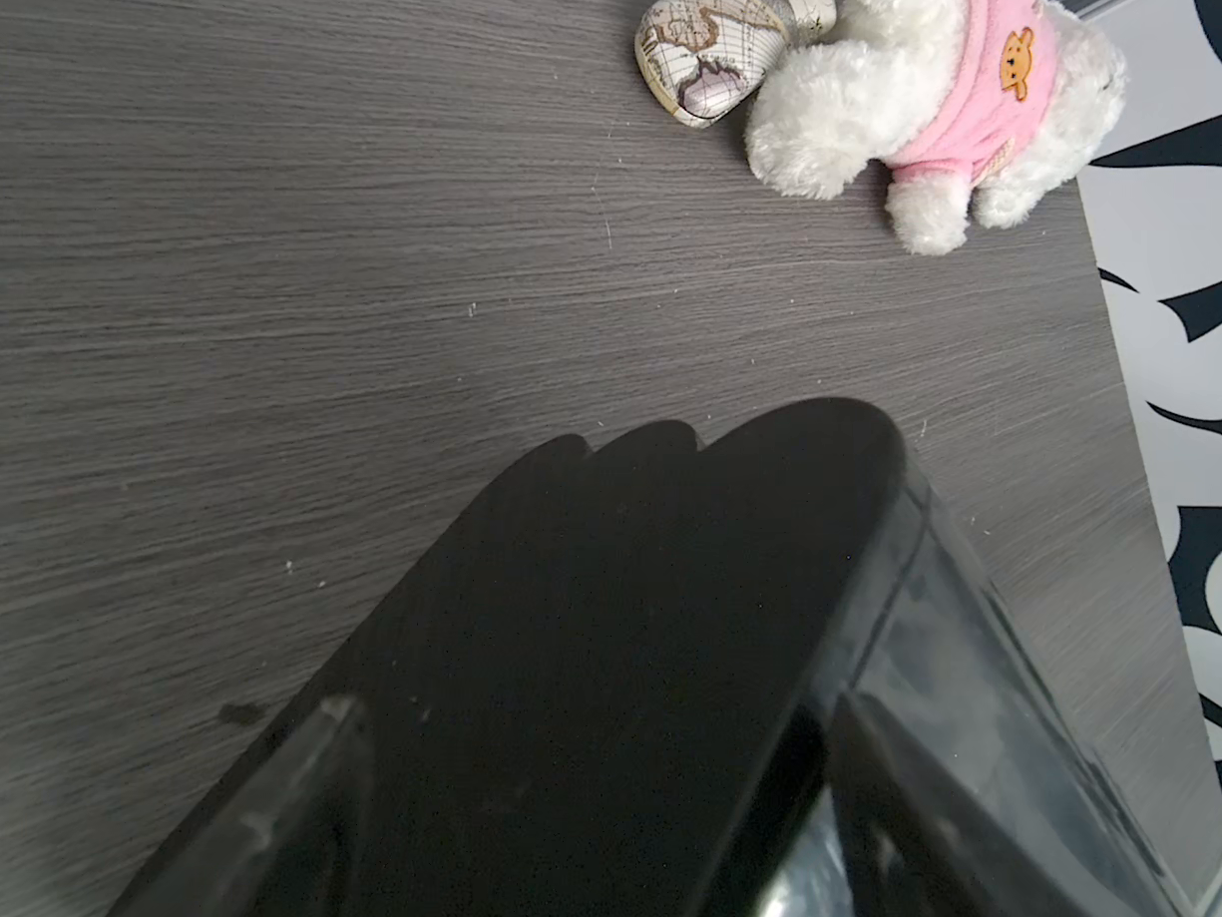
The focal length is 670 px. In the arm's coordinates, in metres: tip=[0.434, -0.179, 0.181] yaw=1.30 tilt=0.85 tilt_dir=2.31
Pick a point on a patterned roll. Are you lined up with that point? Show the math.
Patterned roll: at (723, 26)
Spot straight below the gripper: (337, 611)
Gap right in the picture ≈ 0.164 m
Gap up in the picture ≈ 0.259 m
Picture right, in the arm's axes = (cos(yaw), sin(yaw)) = (cos(1.30), sin(1.30)) = (0.267, 0.964)
Picture up, in the arm's axes = (-sin(yaw), cos(yaw)) = (-0.964, 0.267)
Move = gap right × picture right + gap up × picture up = 0.164 × (0.267, 0.964) + 0.259 × (-0.964, 0.267) = (-0.206, 0.227) m
Goal = tip + move = (0.434, -0.179) + (-0.206, 0.227) = (0.228, 0.048) m
Distance to move = √((-0.206)² + 0.227²) = 0.307 m
Lined up (within 0.02 m)? 0.307 ≥ 0.02, so no
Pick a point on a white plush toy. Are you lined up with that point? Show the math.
White plush toy: at (963, 80)
Spot straight below the gripper: (337, 611)
Gap right in the picture ≈ 0.313 m
Gap up in the picture ≈ 0.260 m
Picture right, in the arm's axes = (cos(yaw), sin(yaw)) = (cos(1.30), sin(1.30)) = (0.267, 0.964)
Picture up, in the arm's axes = (-sin(yaw), cos(yaw)) = (-0.964, 0.267)
Move = gap right × picture right + gap up × picture up = 0.313 × (0.267, 0.964) + 0.260 × (-0.964, 0.267) = (-0.167, 0.371) m
Goal = tip + move = (0.434, -0.179) + (-0.167, 0.371) = (0.267, 0.192) m
Distance to move = √((-0.167)² + 0.371²) = 0.407 m
Lined up (within 0.02 m)? 0.407 ≥ 0.02, so no
